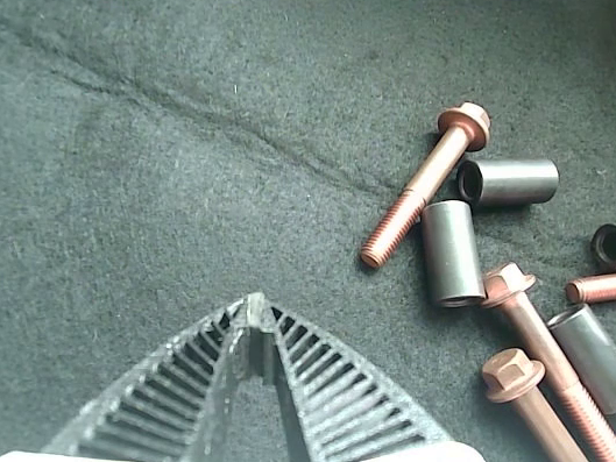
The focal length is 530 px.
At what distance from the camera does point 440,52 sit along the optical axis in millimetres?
210

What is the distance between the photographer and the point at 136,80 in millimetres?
171

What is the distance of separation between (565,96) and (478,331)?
11.3 centimetres

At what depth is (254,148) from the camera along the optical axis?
0.573ft

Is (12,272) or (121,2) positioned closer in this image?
(12,272)

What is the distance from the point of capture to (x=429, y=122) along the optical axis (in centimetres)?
19.8

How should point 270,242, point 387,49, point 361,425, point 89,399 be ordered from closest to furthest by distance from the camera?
1. point 361,425
2. point 89,399
3. point 270,242
4. point 387,49

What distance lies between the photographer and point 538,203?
0.191 m

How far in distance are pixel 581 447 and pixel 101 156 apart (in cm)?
17.8

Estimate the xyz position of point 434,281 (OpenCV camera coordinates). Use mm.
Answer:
(40, 16, 169)

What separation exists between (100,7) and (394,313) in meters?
0.140

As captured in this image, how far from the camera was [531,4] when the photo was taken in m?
0.233

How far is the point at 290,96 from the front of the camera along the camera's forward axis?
0.185 m

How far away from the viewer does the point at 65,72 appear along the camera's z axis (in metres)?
0.166

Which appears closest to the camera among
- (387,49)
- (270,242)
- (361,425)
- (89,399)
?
(361,425)

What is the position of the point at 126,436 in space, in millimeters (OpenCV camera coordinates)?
(-29, 33, 85)

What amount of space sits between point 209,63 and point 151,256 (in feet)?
0.232

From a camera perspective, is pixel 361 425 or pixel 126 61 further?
pixel 126 61

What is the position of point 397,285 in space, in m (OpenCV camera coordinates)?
(0.029, 0.018, 0.174)

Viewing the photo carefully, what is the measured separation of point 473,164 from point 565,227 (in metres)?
0.048

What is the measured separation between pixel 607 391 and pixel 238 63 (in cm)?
16.2

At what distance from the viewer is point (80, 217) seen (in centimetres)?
15.3

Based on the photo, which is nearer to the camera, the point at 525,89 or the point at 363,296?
the point at 363,296
